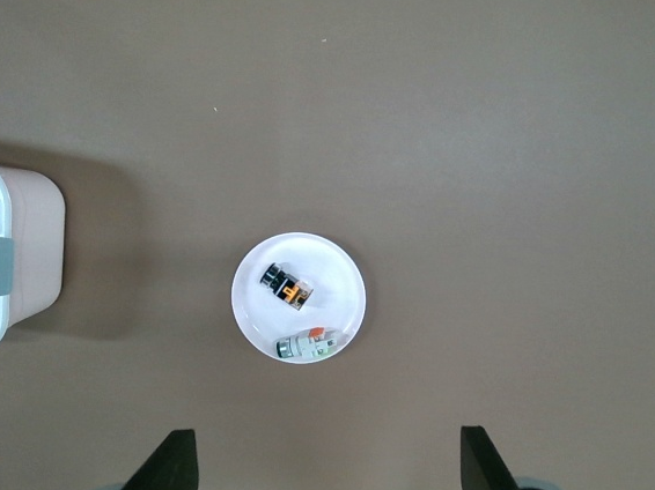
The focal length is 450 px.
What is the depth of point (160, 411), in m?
0.67
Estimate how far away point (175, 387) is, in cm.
65.9
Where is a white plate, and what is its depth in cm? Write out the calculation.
Position in the image: (313, 259)
Edges: (232, 298), (365, 298)
Span in pixels = 365 − 232 = 133 px
True span ≈ 18.2 cm
Distance from the camera = focal length × true span ÷ span in pixels = 450 × 18.2 ÷ 133 = 61.6 cm
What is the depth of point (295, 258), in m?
0.61
